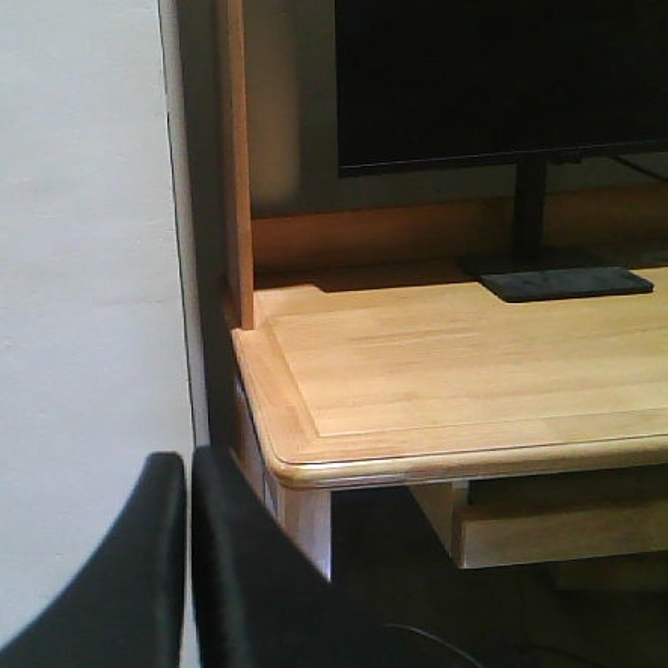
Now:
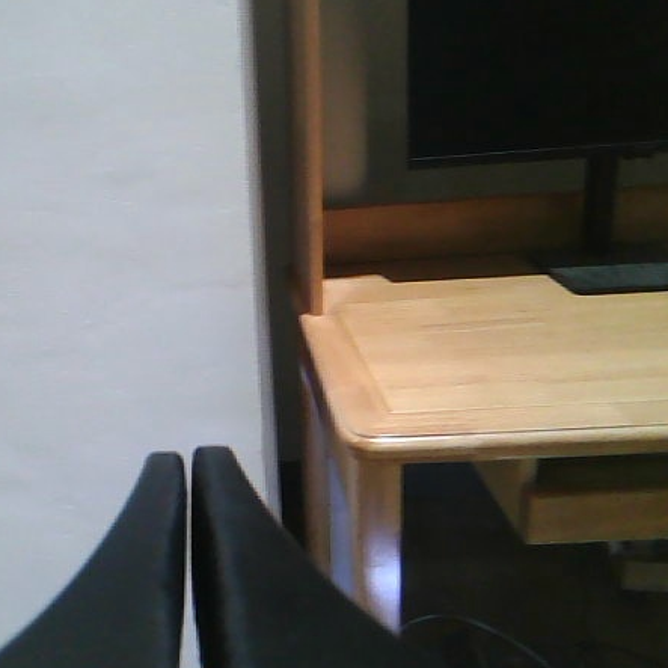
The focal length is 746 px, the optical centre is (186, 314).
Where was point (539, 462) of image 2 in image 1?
[470, 483]
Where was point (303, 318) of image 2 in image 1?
[235, 333]
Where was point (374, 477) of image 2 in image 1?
[302, 506]
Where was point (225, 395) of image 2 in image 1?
[156, 414]
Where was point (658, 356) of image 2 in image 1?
[587, 368]
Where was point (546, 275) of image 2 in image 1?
[477, 282]
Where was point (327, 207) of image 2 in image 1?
[258, 216]
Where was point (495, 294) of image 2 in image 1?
[427, 304]
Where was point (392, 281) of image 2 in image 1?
[325, 291]
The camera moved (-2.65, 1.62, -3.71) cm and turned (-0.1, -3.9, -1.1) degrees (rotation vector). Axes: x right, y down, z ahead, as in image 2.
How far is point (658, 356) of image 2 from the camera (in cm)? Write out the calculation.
Same point in image 1: (587, 368)
Lens distortion: small
Without the rotation = (587, 368) rotated by (0.1, 3.9, 1.1) degrees = (654, 377)
Shift in y = 377 − 356 = 21 px
Pixels from centre = 377 − 314 = 63 px
Depth = (focal length × move down − pixels from centre × move ahead) / shift = (746 × 1.62 − 63 × (-3.71)) / 21 = (1208.52 − (-233.73)) / 21 = 1442.25 / 21 = 68.7 cm
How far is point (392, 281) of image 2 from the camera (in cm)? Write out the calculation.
Same point in image 1: (325, 291)
Lens distortion: small
Without the rotation = (325, 291) rotated by (0.1, 3.9, 1.1) degrees = (379, 293)
Shift in x = 379 − 392 = -13 px
Pixels from centre = 379 − 186 = 193 px
Depth = (focal length × move right − pixels from centre × move ahead) / shift = (746 × (-2.65) − 193 × (-3.71)) / (-13) = (-1976.9 − (-716.03)) / (-13) = -1260.87 / (-13) = 97.0 cm
